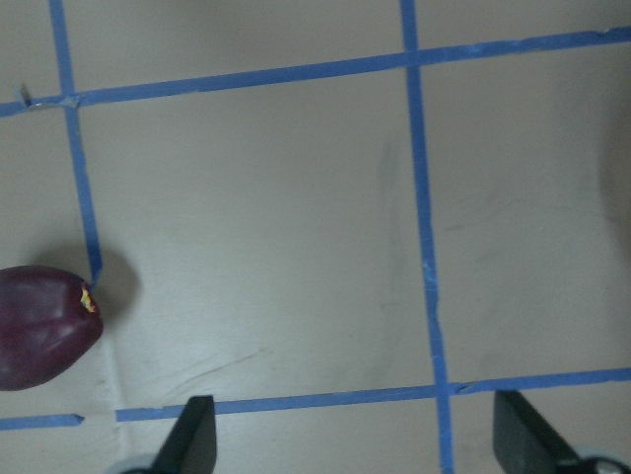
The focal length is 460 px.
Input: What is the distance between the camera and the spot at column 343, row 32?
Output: 12.1 inches
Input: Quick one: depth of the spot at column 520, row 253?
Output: 12.6 inches
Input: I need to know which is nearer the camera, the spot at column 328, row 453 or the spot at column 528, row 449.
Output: the spot at column 528, row 449
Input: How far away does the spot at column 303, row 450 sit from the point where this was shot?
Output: 13.6 inches
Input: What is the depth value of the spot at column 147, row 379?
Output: 13.5 inches
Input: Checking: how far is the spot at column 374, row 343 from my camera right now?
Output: 13.1 inches
